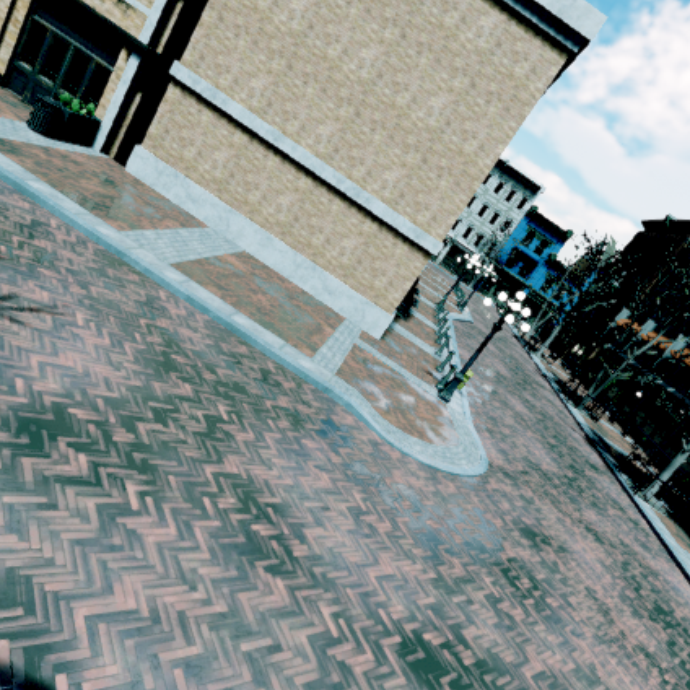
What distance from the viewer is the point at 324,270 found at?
53.1 feet

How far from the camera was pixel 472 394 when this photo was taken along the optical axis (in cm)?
1788

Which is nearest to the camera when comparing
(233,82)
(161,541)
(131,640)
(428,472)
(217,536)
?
(131,640)

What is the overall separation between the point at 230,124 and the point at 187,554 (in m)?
13.6

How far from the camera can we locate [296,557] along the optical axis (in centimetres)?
617

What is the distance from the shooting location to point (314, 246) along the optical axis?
16.2 m

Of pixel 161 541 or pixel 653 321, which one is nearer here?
pixel 161 541

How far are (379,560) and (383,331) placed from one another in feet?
32.6

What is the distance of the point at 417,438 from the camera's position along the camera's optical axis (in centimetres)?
1142

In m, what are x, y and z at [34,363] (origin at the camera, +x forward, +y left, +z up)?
(6.59, 3.79, -0.23)

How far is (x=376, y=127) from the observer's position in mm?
15080

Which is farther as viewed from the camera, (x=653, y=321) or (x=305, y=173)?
(x=653, y=321)

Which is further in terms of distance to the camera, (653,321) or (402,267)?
(653,321)

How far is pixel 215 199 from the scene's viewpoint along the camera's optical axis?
16.2m

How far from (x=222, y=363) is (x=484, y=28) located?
11.6 metres

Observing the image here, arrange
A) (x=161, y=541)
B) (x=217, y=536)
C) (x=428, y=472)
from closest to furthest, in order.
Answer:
(x=161, y=541)
(x=217, y=536)
(x=428, y=472)

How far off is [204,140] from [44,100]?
4.05 metres

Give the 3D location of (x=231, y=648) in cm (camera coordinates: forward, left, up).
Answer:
(470, 101, -276)

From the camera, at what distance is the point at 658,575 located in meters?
12.8

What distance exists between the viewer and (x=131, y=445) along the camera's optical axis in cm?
628

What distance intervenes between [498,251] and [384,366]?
165 feet

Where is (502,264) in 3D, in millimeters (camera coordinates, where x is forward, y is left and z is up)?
(58126, -17829, 9064)

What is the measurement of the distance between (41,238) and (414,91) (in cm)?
1032
